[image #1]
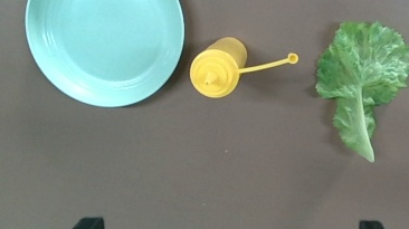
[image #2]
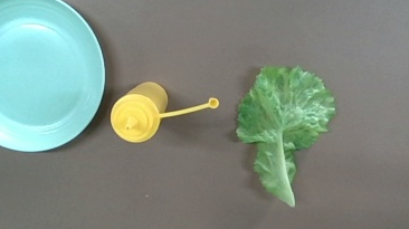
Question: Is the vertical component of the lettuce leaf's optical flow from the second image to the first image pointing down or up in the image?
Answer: up

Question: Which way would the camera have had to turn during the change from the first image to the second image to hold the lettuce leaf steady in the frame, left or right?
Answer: left

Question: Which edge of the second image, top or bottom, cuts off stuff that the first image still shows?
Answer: bottom

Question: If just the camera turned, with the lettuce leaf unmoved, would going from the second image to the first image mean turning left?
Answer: yes

